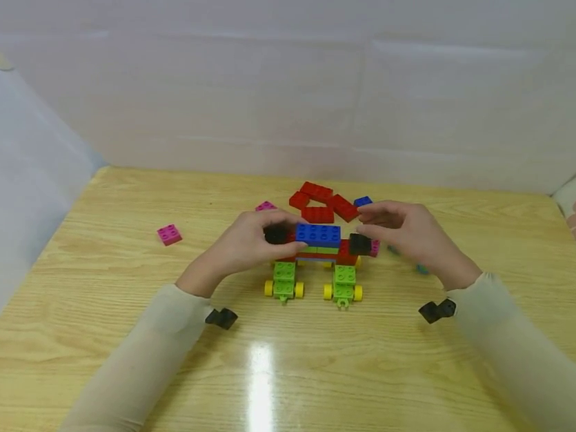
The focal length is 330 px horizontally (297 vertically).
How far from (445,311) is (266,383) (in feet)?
0.871

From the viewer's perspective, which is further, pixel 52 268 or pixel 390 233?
pixel 52 268

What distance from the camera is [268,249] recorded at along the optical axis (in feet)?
1.425

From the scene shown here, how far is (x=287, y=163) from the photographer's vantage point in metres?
0.664

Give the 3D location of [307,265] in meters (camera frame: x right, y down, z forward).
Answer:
(0.035, 0.097, 0.577)

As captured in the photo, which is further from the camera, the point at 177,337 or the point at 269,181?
the point at 269,181

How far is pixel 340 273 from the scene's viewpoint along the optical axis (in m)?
0.494

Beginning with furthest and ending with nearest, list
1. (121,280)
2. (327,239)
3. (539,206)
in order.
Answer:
1. (539,206)
2. (121,280)
3. (327,239)

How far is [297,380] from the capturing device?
0.452 meters

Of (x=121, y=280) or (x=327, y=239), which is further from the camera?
(x=121, y=280)

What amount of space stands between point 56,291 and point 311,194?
46.9cm

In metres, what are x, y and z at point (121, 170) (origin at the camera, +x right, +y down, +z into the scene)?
(-0.351, -0.107, 0.725)

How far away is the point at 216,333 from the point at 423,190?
493mm

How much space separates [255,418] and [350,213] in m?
0.403

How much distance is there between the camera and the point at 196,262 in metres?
0.430

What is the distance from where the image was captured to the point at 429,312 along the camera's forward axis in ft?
1.434

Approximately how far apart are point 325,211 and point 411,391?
35.4 cm

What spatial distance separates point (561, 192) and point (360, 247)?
0.522 metres

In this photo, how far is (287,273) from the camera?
50.2 cm

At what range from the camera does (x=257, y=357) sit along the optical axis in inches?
18.59

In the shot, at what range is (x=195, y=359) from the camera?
1.569 ft

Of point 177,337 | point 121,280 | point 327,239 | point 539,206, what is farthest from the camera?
point 539,206

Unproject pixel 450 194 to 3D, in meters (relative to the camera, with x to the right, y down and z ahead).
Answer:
(0.341, -0.050, 0.667)
